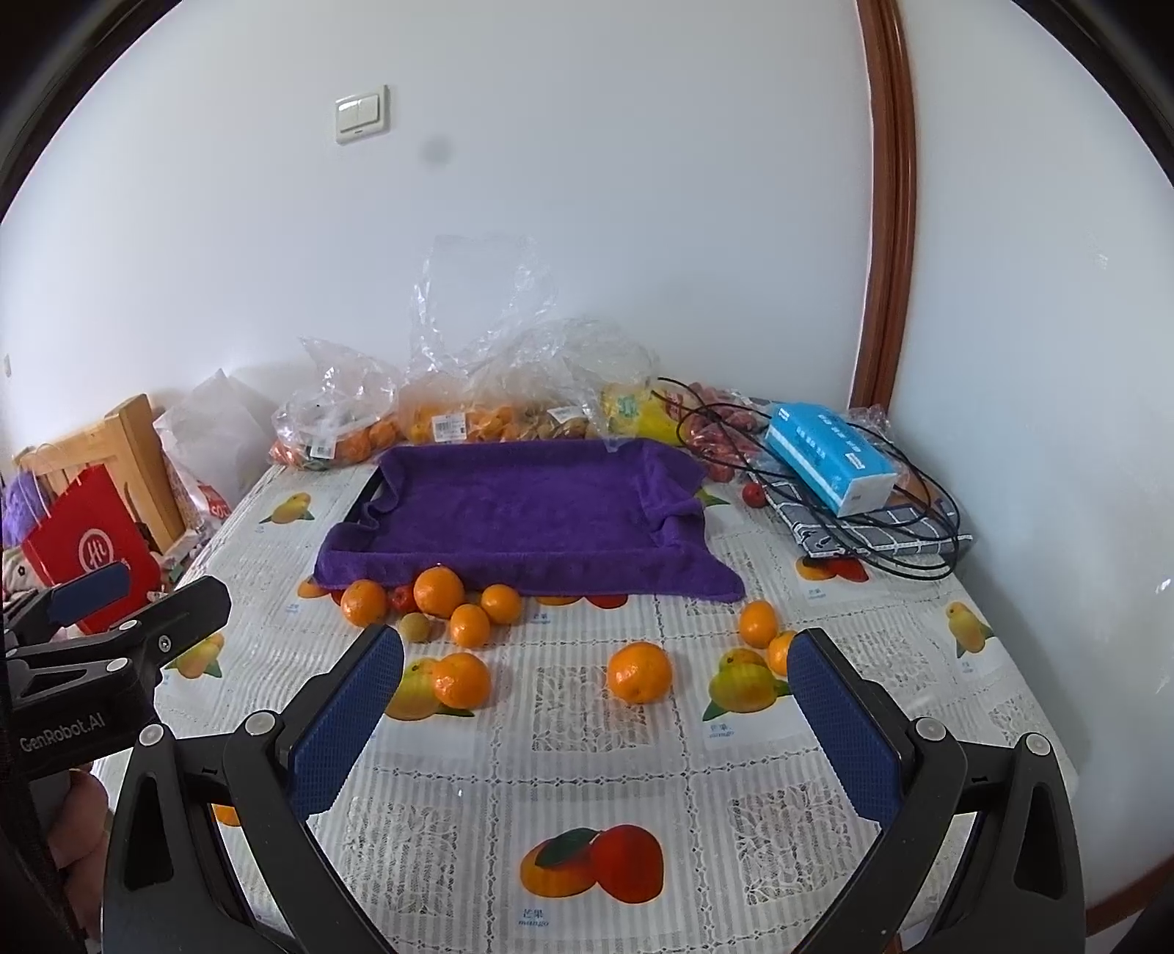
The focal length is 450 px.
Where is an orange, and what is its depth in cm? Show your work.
Pixel: (639, 672)
Edges: (605, 672), (673, 672)
Span in pixels = 673 - 605 = 68 px
Actual span ≈ 4.6 cm
Depth = focal length · actual span / span in pixels = 450 · 4.6 / 68 = 30.4 cm
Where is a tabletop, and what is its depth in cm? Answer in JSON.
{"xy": [734, 845], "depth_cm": 20.3}
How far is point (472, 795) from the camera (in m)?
0.234
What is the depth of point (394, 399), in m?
0.489
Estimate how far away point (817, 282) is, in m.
0.592
